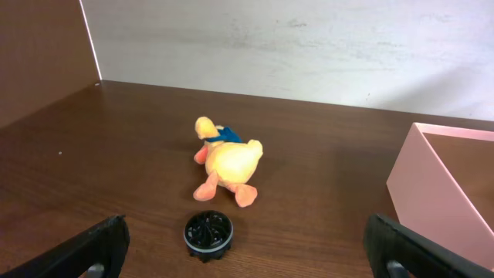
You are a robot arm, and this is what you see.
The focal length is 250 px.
Operator: With the gripper opened to 70 mm, will the small black round toy fit between the fingers? True or false?
Robot: True
Operator: What's the z-distance of the small black round toy from the camera? Answer in mm. Answer in a sentence.
Robot: The camera is separated from the small black round toy by 259 mm.
